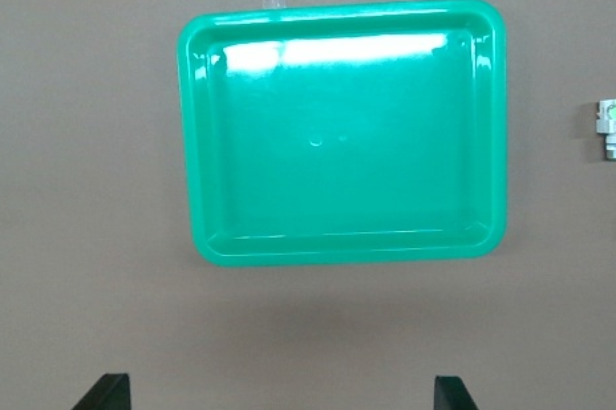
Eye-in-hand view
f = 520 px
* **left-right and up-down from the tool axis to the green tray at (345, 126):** 4.2 centimetres right, then 9.9 centimetres up
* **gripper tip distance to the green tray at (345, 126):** 41.5 centimetres
